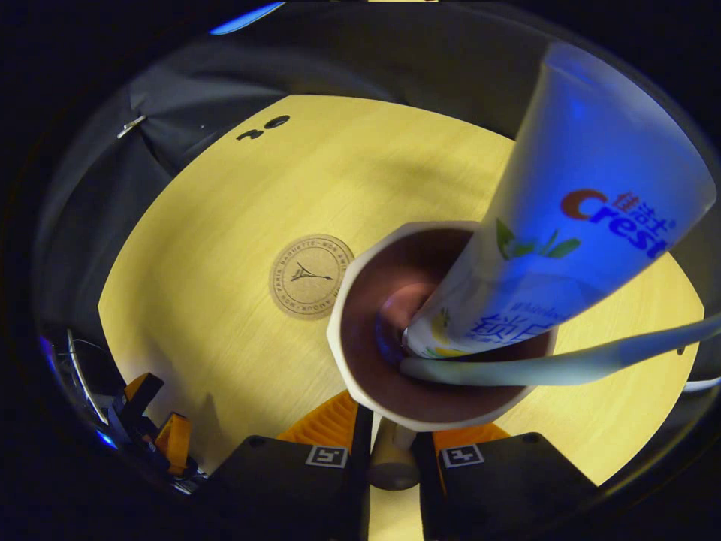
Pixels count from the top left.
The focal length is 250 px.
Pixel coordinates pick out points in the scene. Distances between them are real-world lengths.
Between the point at (276,213) and the point at (247,114), the distance is 20 in.
Between the point at (276,213) and the point at (521,416), the one more in the foreground is the point at (521,416).
Of the point at (290,391) and the point at (380,194), the camera is closer to the point at (290,391).
In this image, the depth of the point at (236,334) is roughly 9 in.
The front-to-back separation from the point at (303,373) back to the point at (247,114) is 11 in.
